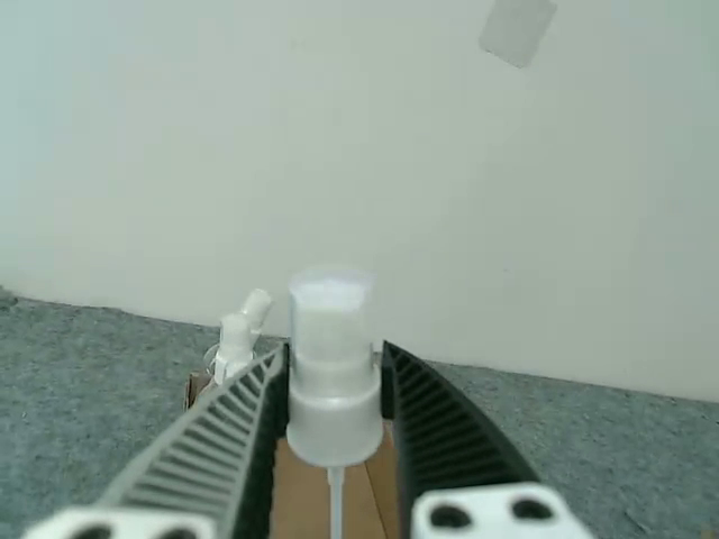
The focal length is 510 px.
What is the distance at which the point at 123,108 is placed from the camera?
0.460 meters

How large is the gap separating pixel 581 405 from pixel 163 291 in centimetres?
52.1

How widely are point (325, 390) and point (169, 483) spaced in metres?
0.047

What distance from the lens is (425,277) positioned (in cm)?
58.6

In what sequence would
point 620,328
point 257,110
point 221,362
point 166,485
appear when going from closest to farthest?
1. point 166,485
2. point 221,362
3. point 257,110
4. point 620,328

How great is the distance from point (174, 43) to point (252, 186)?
5.58 inches

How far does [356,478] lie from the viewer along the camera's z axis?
0.422m

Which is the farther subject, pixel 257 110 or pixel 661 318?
pixel 661 318

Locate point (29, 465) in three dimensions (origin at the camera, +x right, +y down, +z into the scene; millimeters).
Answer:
(-227, 133, 349)

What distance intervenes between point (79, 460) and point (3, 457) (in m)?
0.048

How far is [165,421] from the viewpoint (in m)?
0.419

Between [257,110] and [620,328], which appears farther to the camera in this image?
[620,328]

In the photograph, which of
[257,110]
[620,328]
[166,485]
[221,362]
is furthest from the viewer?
[620,328]

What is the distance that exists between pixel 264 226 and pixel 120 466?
0.847 ft

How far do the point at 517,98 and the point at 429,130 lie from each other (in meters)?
0.093

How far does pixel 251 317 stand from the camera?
0.310m

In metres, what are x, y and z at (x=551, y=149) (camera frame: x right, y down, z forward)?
(0.205, -0.130, 0.539)

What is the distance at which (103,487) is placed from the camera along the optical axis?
0.351 meters

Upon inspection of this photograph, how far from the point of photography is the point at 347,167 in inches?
20.26

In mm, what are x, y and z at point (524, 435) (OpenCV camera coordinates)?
(180, 176, 549)

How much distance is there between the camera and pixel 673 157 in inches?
22.27

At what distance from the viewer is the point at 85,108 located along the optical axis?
45.6 cm

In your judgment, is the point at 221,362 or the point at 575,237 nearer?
the point at 221,362
